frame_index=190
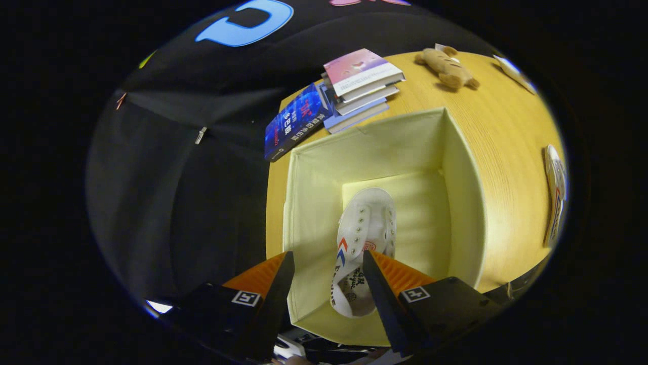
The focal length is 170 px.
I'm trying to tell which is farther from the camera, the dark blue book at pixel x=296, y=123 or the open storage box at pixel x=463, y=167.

dark blue book

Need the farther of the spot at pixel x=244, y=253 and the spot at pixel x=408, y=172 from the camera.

spot at pixel x=244, y=253

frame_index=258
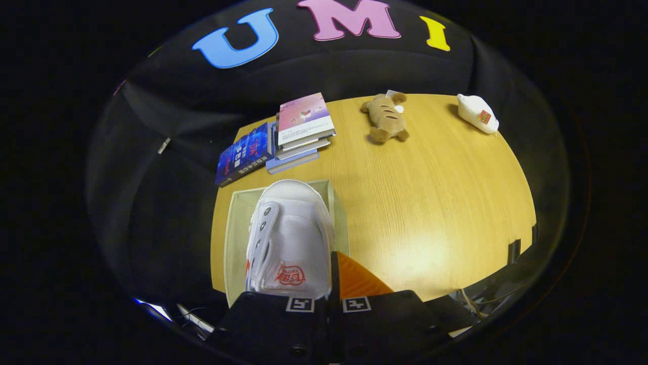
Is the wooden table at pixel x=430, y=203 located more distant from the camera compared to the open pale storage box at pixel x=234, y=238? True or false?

True.

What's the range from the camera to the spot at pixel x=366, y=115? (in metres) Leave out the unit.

0.523

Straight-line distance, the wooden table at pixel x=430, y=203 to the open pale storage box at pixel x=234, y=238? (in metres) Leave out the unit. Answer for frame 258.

0.438

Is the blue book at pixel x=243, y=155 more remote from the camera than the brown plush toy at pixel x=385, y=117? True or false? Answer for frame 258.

True.

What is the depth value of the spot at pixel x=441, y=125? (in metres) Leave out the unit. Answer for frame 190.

0.139

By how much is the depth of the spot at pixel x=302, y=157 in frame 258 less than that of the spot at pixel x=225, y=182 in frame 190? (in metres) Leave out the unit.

0.246

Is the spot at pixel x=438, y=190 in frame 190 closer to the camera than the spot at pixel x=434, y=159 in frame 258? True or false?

True.

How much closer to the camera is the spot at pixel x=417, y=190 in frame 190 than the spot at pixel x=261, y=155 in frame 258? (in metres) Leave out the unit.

0.196

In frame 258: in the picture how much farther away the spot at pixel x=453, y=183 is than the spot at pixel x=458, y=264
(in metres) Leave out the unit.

0.089

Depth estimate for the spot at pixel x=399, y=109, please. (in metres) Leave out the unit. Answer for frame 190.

0.324

